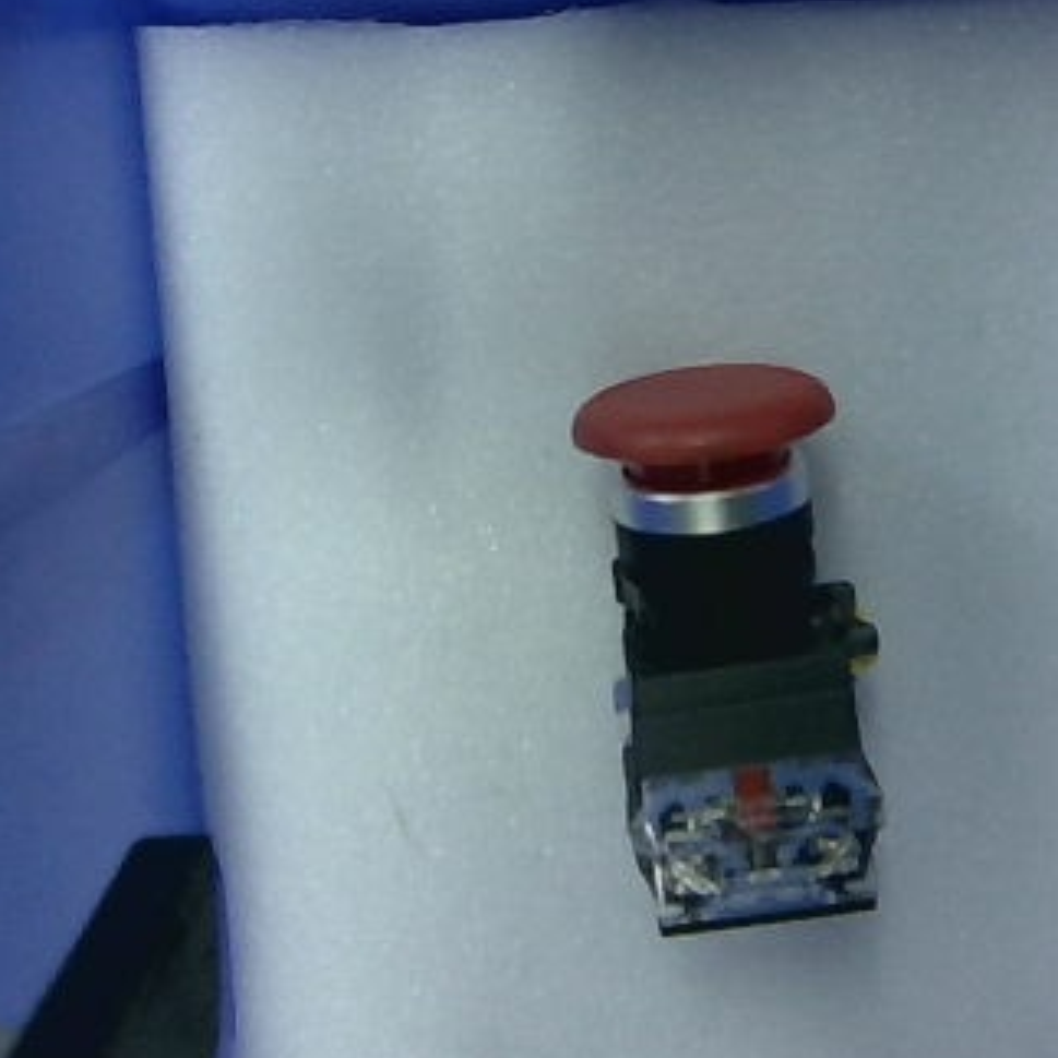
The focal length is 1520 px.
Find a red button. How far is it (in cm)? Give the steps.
Location: (715, 427)
Edge pixels: (574, 427), (820, 427)
Apparent size = 820 − 574 = 246 px
Actual size ≈ 3.5 cm
Distance from the camera = focal length × actual size / apparent size = 1520 × 3.5 / 246 = 21.6 cm
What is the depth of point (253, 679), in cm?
25.0
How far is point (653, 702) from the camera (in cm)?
21.8
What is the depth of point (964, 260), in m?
0.240
